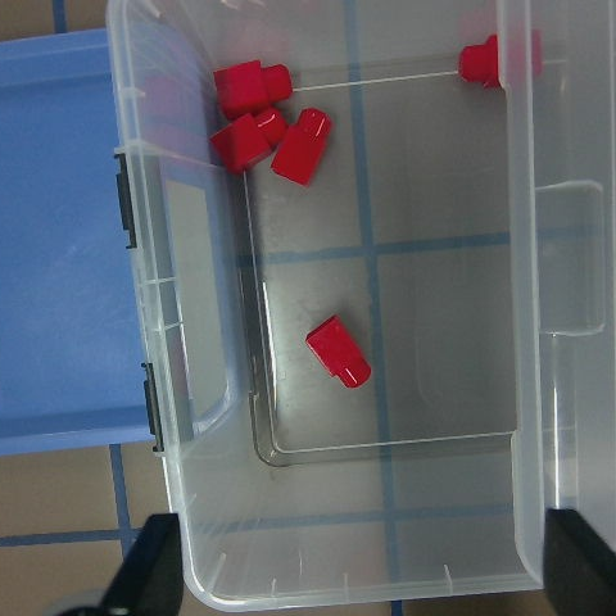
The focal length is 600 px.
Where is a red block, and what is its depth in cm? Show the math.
Location: (330, 340)
Opposite edges: (319, 326), (363, 384)
Size in the image = sqrt((363 - 319)^2 + (384 - 326)^2) = 73 px
Real size ≈ 5.9 cm
Distance = focal length * real size / size in the image = 600 * 5.9 / 73 = 48.5 cm
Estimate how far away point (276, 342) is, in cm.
50.4
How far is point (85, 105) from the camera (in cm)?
48.1
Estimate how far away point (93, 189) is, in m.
0.494
